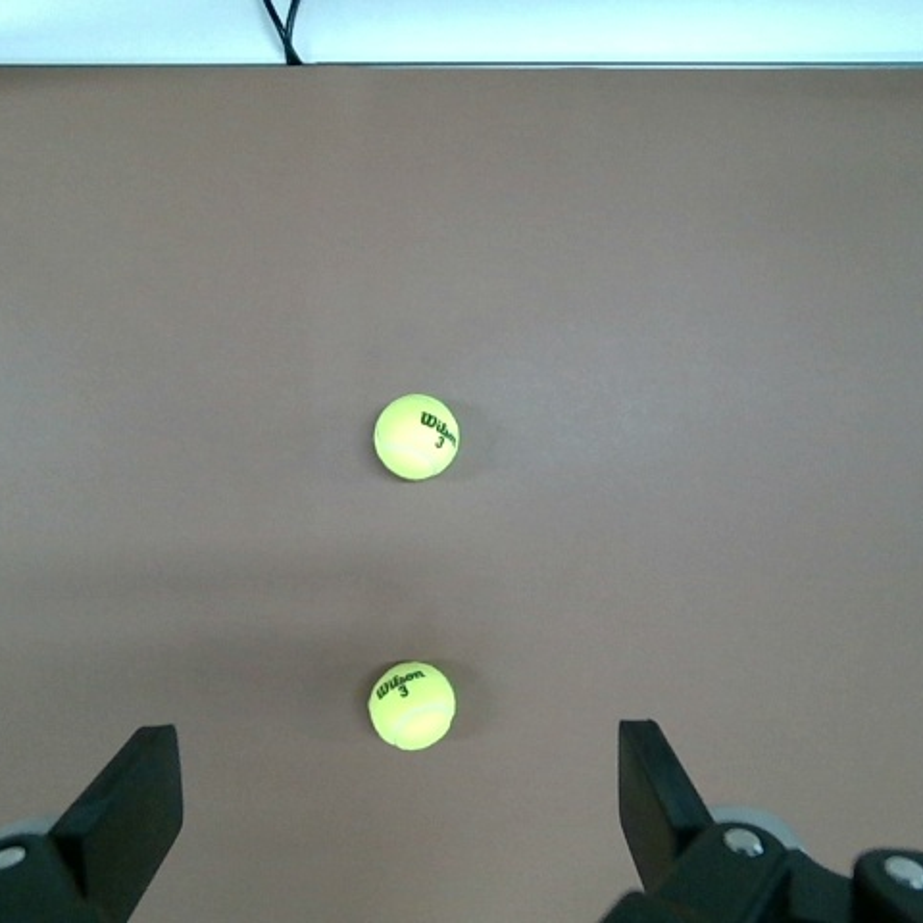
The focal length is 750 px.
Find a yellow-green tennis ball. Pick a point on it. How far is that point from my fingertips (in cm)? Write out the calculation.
Where the fingertips would meet: pixel (399, 735), depth ≈ 16.4 cm
Yellow-green tennis ball: pixel (412, 706), depth ≈ 57.2 cm
Ahead = object depth - fingertip depth = 57.2 - 16.4 = 40.8 cm
Right of the fingertips ≈ -1.7 cm
Down from the fingertips ≈ 12.6 cm
Total distance = sqrt(ahead^2 + right^2 + down^2) = sqrt(40.8^2 + (-1.7)^2 + 12.6^2) = 42.7 cm
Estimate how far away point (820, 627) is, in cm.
63.3
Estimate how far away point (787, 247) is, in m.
0.635
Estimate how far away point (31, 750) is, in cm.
63.1
